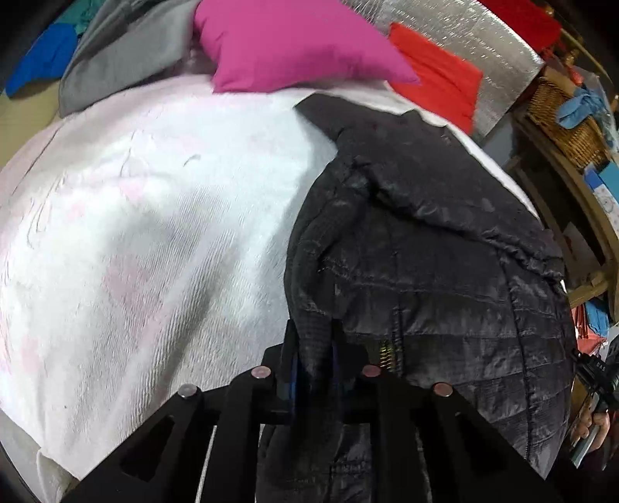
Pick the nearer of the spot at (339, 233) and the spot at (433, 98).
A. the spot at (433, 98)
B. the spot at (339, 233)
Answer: B
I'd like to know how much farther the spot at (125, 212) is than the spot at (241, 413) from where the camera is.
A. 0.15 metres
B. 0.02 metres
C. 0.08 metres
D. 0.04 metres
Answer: C
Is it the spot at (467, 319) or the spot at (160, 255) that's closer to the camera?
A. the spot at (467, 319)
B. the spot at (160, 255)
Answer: B
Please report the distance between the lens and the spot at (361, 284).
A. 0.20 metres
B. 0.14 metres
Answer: B
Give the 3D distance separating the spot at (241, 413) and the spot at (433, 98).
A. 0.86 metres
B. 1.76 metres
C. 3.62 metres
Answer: A
